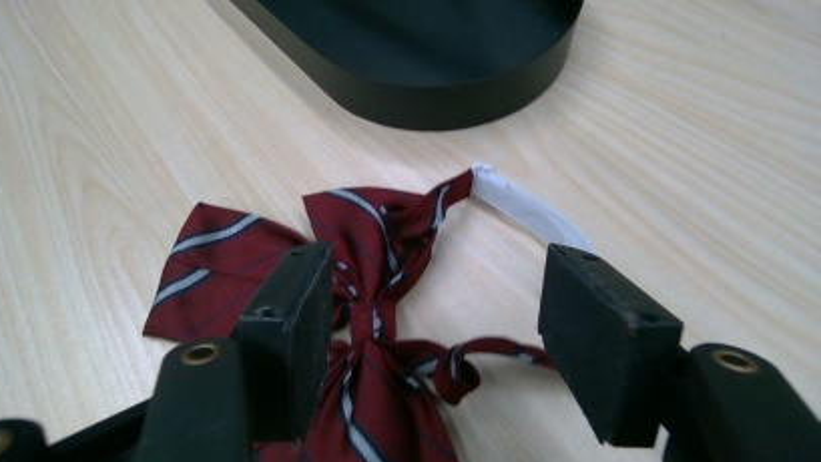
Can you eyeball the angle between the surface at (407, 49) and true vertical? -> ~89°.
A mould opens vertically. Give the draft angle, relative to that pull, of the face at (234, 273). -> ~85°.
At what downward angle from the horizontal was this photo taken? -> ~60°.
